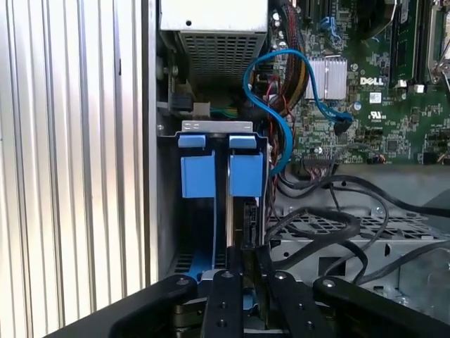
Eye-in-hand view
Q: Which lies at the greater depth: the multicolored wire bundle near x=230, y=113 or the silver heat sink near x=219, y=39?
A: the multicolored wire bundle
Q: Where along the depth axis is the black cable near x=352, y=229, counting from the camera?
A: roughly 262 mm
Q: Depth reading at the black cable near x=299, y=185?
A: roughly 310 mm
